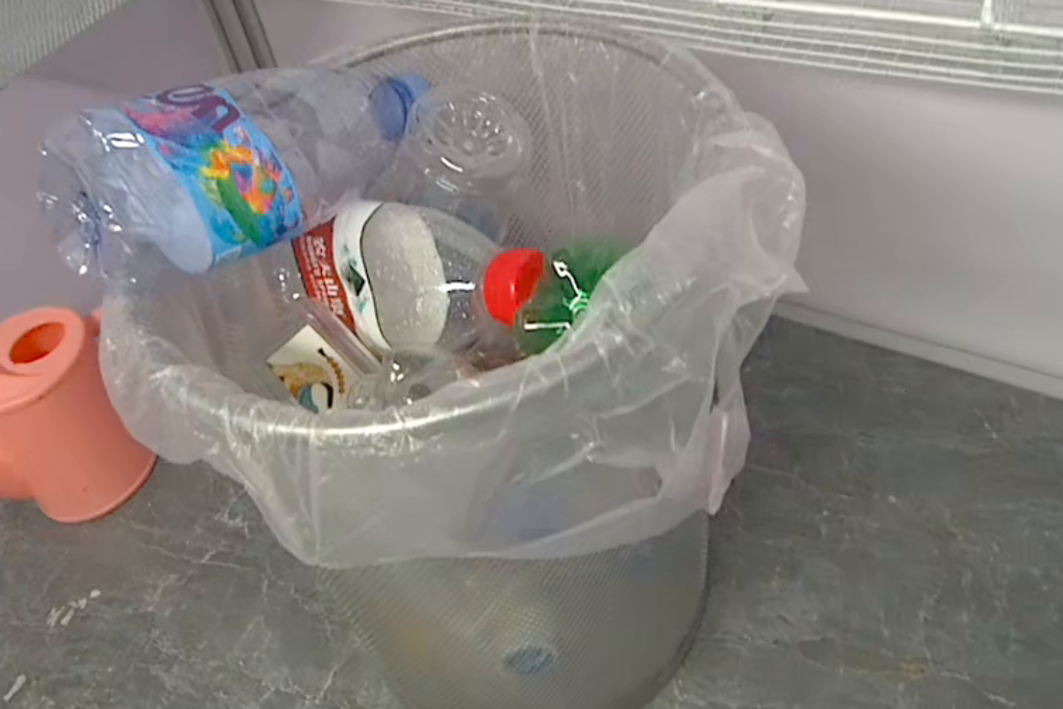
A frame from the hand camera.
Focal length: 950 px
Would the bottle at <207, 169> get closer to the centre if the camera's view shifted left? yes
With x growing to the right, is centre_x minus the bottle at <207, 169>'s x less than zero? no
